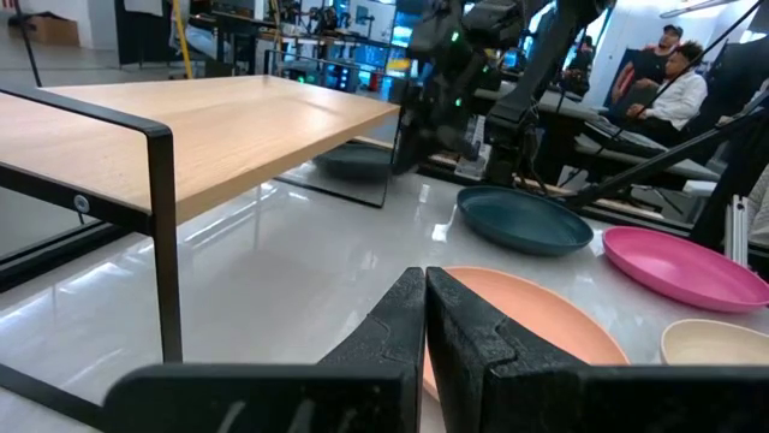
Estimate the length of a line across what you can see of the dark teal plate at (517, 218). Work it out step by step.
Real span ≈ 18.8 cm
Opposite edges: (458, 201), (589, 242)
Apparent span = √((589 − 458)² + (242 − 201)²) = 137 px
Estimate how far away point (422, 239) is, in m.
0.50
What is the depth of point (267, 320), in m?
0.32
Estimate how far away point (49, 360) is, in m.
0.26
